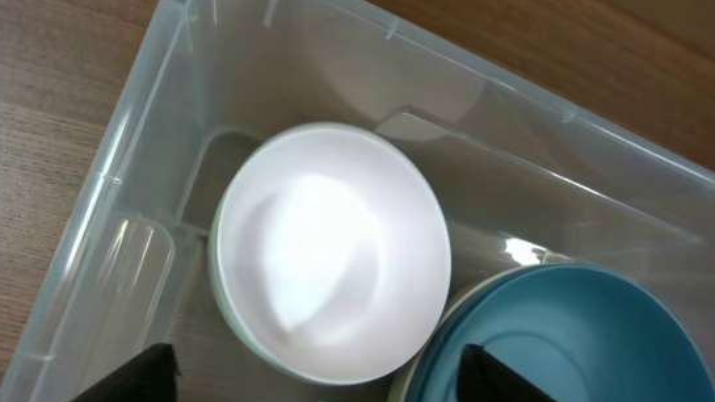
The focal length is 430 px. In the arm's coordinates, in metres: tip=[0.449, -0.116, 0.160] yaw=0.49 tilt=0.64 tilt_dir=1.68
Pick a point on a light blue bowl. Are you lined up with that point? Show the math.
Light blue bowl: at (576, 329)
Going straight down, the gripper lands at: (254, 316)
Error right in the picture ≈ 0.201 m
Error up in the picture ≈ -0.013 m
Picture right, in the arm's axes = (cos(yaw), sin(yaw)) = (cos(0.49), sin(0.49)) = (0.882, 0.471)
Picture up, in the arm's axes = (-sin(yaw), cos(yaw)) = (-0.471, 0.882)
Move = error right × picture right + error up × picture up = 0.201 × (0.882, 0.471) + (-0.013) × (-0.471, 0.882) = (0.183, 0.083) m
New position = tip + move = (0.449, -0.116) + (0.183, 0.083) = (0.632, -0.033) m
Distance to move = √(0.183² + 0.083²) = 0.201 m
Lined up (within 0.02 m)? 0.201 ≥ 0.02, so no
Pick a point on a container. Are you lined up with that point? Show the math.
Container: at (270, 55)
Going straight down, the gripper lands at: (254, 316)
Error right in the picture ≈ -0.001 m
Error up in the picture ≈ 0.111 m
Picture right, in the arm's axes = (cos(yaw), sin(yaw)) = (cos(0.49), sin(0.49)) = (0.882, 0.471)
Picture up, in the arm's axes = (-sin(yaw), cos(yaw)) = (-0.471, 0.882)
Move = error right × picture right + error up × picture up = -0.001 × (0.882, 0.471) + 0.111 × (-0.471, 0.882) = (-0.053, 0.097) m
New position = tip + move = (0.449, -0.116) + (-0.053, 0.097) = (0.396, -0.019) m
Distance to move = √((-0.053)² + 0.097²) = 0.111 m
Lined up (within 0.02 m)? 0.111 ≥ 0.02, so no
